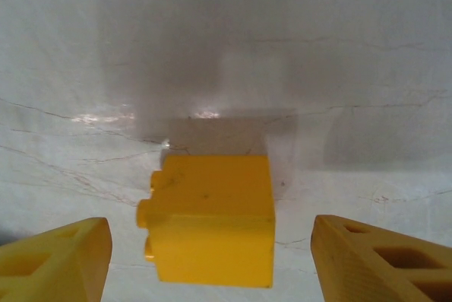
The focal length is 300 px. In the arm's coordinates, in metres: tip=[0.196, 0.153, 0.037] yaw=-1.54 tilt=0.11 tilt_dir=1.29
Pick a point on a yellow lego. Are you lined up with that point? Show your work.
Yellow lego: at (207, 214)
Where the gripper would land: (210, 233)
Gap right in the picture ≈ -0.001 m
Gap up in the picture ≈ 0.010 m
Picture right, in the arm's axes = (cos(yaw), sin(yaw)) = (cos(-1.54), sin(-1.54)) = (0.031, -1.000)
Picture up, in the arm's axes = (-sin(yaw), cos(yaw)) = (1.000, 0.031)
Move = gap right · picture right + gap up · picture up = -0.001 · (0.031, -1.000) + 0.010 · (1.000, 0.031) = (0.010, 0.001) m
Goal = tip + move = (0.196, 0.153) + (0.010, 0.001) = (0.206, 0.154) m
Length of the move = √(0.010² + 0.001²) = 0.010 m
Lined up (within 0.02 m)? 0.010 < 0.02, so yes
